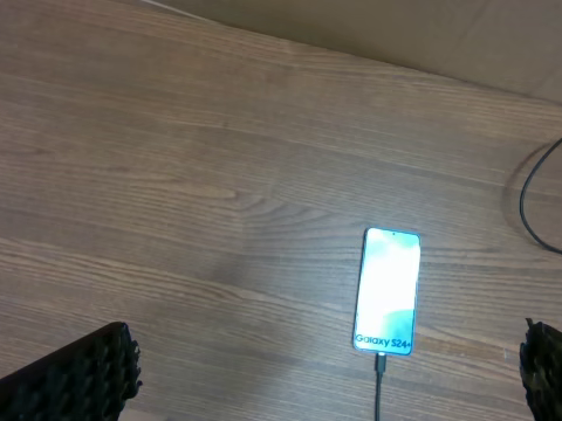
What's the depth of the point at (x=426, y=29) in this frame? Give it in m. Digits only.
0.50

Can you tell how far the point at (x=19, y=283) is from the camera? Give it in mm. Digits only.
493

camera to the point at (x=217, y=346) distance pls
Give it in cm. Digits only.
47

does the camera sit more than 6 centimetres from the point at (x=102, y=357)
yes

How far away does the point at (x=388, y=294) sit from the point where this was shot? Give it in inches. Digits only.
19

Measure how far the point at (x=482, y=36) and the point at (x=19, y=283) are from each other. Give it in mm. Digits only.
667

